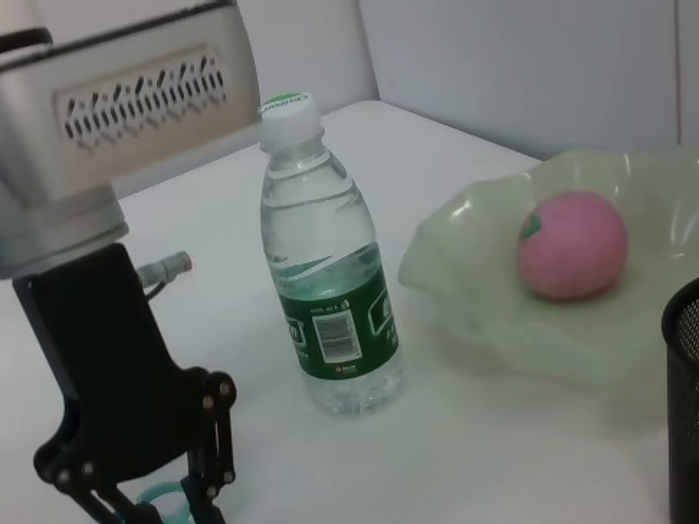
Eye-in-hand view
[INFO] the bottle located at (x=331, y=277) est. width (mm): 58
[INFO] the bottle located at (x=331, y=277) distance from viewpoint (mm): 448
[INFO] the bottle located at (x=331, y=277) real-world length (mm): 179
